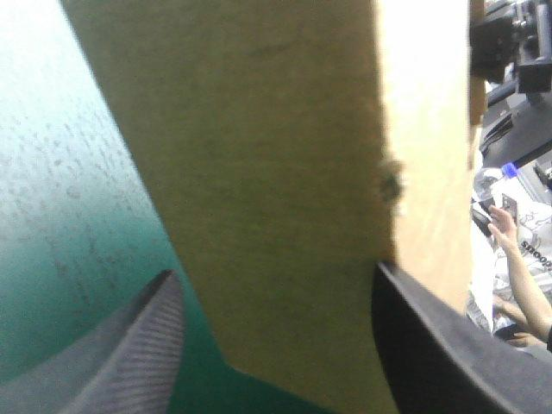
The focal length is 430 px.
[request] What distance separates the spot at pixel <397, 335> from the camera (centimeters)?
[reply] about 10.0cm
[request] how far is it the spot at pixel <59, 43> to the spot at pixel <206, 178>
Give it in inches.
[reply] about 11.3in
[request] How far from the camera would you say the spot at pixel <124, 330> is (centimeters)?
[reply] about 8.5cm
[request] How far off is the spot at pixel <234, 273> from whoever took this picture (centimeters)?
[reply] about 15.7cm
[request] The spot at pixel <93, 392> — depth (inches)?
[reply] about 2.6in
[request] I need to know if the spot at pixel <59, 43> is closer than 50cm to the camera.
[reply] yes
